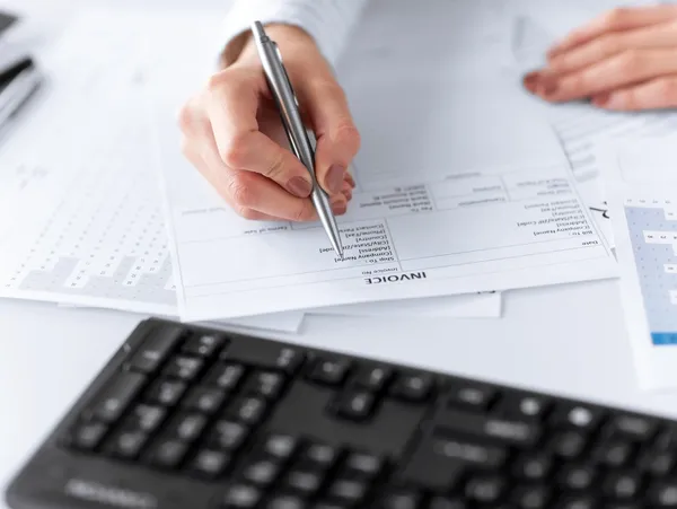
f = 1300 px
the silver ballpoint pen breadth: 0.3 inches
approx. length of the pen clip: 1.4 inches
